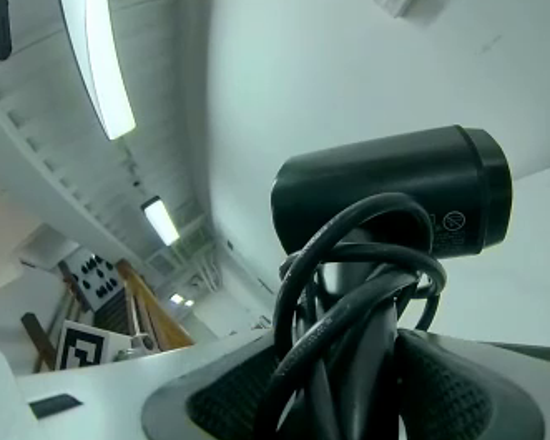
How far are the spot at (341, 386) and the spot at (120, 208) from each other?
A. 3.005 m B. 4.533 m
A
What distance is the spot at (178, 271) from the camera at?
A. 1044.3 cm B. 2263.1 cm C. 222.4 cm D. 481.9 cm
D
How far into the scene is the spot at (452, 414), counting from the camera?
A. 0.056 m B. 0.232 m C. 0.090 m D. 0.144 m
A
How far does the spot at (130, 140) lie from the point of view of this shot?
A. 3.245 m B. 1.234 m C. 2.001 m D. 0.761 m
C
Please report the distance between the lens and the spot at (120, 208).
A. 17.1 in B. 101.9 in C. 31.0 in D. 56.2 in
B
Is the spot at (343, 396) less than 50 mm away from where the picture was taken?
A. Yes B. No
B
